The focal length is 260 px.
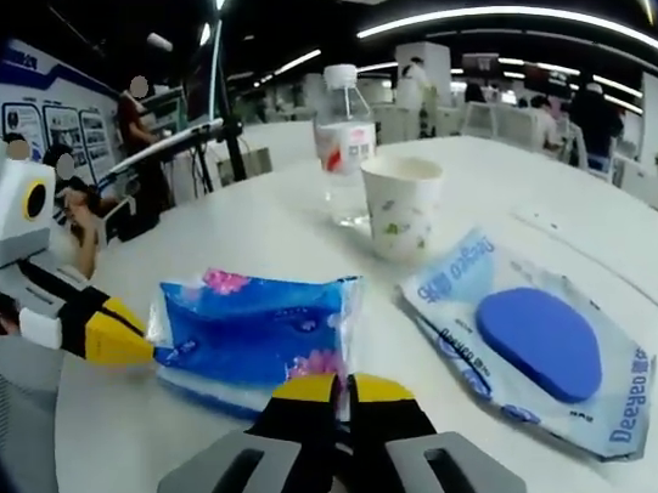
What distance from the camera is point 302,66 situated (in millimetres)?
4573

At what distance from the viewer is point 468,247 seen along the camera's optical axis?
0.610 feet

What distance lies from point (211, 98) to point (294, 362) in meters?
0.536

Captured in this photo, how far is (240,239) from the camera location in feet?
0.982

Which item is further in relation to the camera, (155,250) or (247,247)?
(155,250)

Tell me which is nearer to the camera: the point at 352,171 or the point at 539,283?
the point at 539,283

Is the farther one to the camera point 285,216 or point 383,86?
point 383,86

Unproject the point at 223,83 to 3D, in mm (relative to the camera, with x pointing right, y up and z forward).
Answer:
(-238, 369, 456)

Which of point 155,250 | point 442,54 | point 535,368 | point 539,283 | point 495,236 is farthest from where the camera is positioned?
point 442,54

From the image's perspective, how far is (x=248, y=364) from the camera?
0.131 m

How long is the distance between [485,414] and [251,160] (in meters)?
1.920

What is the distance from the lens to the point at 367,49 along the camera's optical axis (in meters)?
4.286

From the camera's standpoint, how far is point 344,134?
0.759ft

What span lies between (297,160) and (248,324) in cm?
191.7

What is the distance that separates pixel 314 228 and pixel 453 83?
558.1cm

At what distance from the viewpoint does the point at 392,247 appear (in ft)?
0.699

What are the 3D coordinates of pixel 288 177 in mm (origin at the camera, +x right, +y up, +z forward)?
(-80, 138, 500)

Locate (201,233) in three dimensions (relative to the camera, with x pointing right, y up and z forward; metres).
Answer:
(-0.183, 0.020, 0.338)

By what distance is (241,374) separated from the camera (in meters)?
0.128

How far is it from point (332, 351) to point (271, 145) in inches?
75.16

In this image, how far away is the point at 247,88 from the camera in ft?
14.717

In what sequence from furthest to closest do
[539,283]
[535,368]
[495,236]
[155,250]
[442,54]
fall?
[442,54] → [155,250] → [495,236] → [539,283] → [535,368]

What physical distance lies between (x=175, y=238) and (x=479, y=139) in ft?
3.185
